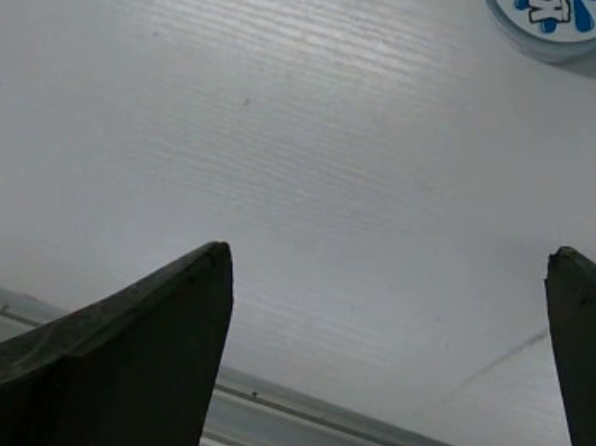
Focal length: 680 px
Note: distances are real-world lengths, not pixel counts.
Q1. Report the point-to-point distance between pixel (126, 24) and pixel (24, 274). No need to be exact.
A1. Roughly 15 cm.

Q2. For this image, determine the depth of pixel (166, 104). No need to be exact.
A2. Roughly 36 cm.

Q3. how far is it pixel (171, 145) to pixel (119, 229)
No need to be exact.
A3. Roughly 6 cm.

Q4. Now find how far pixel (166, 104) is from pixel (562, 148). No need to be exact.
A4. Roughly 20 cm.

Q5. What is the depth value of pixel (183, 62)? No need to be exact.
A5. Roughly 35 cm.

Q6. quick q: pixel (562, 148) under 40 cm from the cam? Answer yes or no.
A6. Yes.

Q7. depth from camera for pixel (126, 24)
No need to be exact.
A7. Roughly 36 cm.

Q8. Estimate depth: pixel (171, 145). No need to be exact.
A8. Roughly 36 cm.

